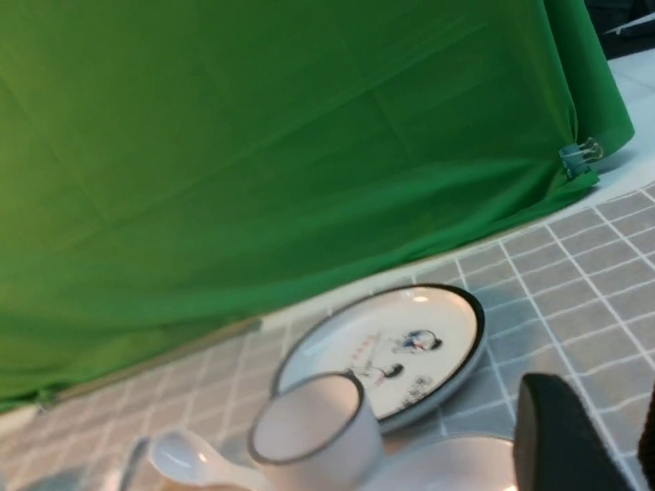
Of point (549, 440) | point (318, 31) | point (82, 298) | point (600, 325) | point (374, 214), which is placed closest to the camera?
point (549, 440)

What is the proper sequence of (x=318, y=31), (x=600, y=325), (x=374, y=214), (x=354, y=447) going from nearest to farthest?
(x=354, y=447), (x=600, y=325), (x=318, y=31), (x=374, y=214)

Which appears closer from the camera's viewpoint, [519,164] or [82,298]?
[519,164]

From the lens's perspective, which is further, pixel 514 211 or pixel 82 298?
pixel 82 298

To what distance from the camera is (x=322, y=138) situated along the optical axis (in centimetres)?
64.1

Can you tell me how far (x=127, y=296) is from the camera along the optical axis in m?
0.731

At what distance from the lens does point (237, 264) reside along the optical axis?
2.316ft

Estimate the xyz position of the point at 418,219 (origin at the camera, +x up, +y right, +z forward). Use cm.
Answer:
(2.9, 9.9, 66.5)

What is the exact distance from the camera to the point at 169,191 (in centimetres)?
67.5

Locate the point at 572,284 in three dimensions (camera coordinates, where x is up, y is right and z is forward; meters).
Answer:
(-0.032, 0.200, 0.493)

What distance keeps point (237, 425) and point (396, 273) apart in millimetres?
233

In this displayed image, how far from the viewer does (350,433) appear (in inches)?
13.36

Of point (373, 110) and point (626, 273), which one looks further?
point (373, 110)

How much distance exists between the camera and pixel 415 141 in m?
0.636

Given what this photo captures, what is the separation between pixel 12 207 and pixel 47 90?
141 mm

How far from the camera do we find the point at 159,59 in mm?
616

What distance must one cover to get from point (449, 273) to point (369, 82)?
206 millimetres

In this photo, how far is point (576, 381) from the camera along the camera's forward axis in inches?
15.51

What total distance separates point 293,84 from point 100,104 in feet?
0.632

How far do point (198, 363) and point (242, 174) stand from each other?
8.40 inches

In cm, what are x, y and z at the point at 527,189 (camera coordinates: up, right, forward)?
(5.9, 21.0, 63.7)

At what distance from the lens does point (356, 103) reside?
2.048ft

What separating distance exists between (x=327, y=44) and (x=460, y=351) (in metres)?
0.320
